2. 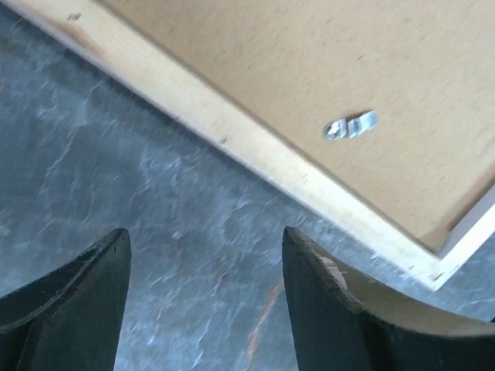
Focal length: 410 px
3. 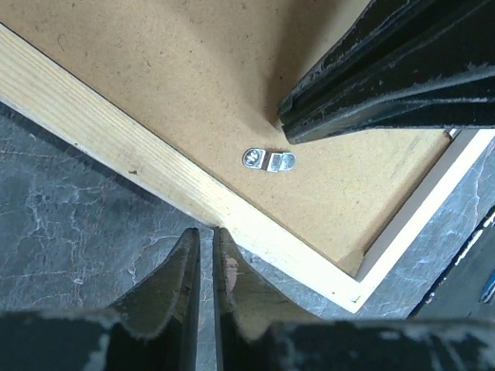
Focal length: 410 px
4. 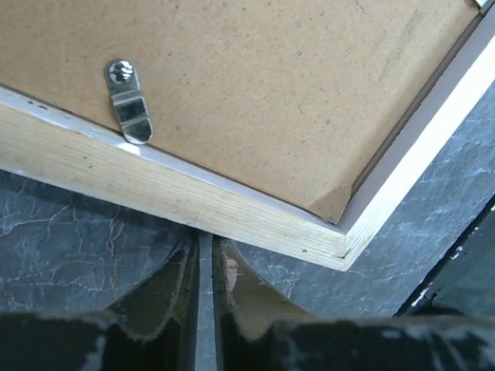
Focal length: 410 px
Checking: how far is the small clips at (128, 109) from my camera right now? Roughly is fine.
11 cm
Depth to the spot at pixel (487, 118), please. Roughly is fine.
19 cm
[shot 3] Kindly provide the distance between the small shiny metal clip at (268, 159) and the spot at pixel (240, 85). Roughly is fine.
3 cm
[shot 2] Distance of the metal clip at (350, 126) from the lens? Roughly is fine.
17 cm
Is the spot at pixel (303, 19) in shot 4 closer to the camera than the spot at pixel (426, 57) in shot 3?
No
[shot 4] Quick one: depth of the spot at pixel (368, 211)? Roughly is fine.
17 cm
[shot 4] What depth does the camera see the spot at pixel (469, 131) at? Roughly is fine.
19 cm
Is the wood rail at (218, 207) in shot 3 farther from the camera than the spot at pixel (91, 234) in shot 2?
No
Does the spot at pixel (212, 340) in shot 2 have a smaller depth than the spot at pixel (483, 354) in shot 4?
No
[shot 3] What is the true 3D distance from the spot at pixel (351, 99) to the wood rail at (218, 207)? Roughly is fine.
6 cm
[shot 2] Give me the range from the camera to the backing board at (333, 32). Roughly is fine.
16 cm
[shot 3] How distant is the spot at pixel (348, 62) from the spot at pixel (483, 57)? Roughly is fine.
3 cm
